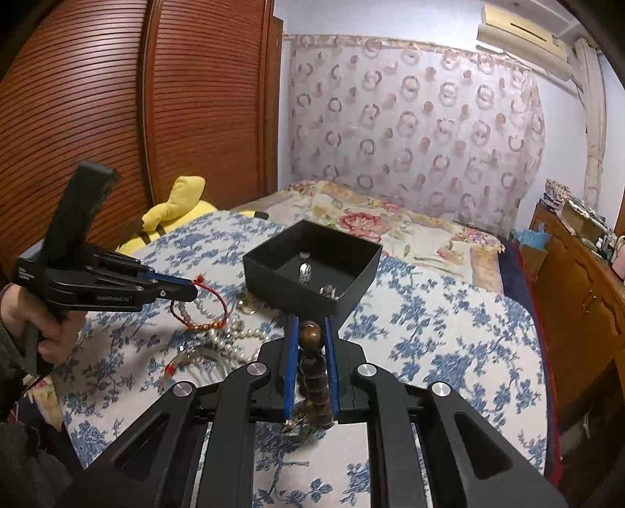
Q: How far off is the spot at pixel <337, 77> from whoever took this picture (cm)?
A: It's about 164.1 centimetres away.
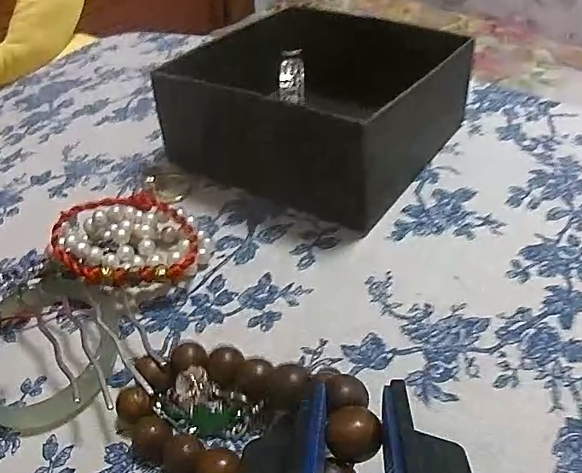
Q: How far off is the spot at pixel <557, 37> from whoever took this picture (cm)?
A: It's about 177.5 centimetres away.
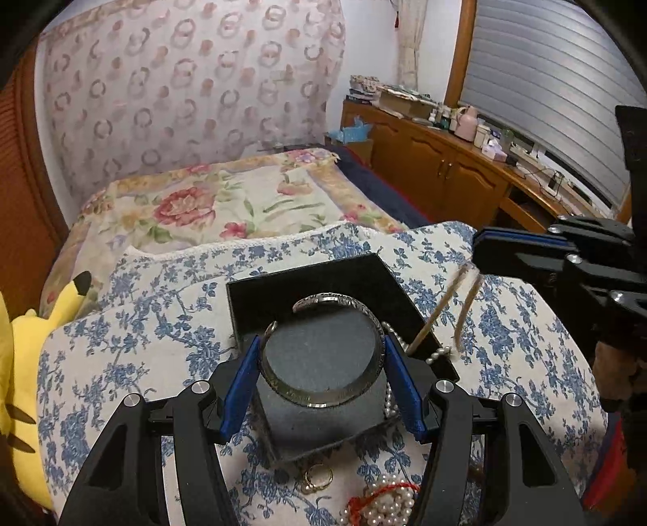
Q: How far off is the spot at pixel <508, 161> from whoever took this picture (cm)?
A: It's about 109.6 centimetres away.
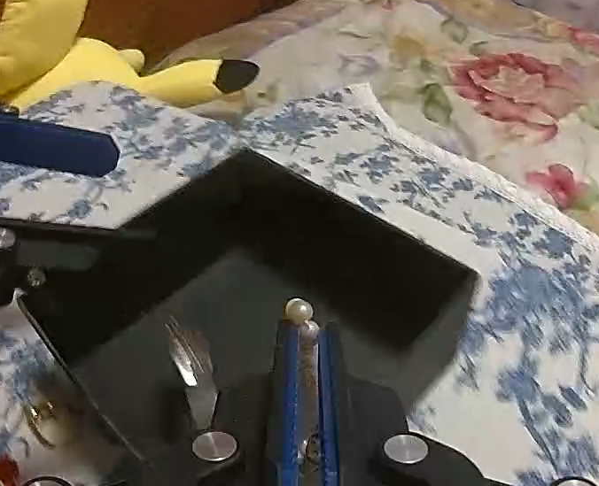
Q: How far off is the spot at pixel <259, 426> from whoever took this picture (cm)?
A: It's about 8.9 centimetres away.
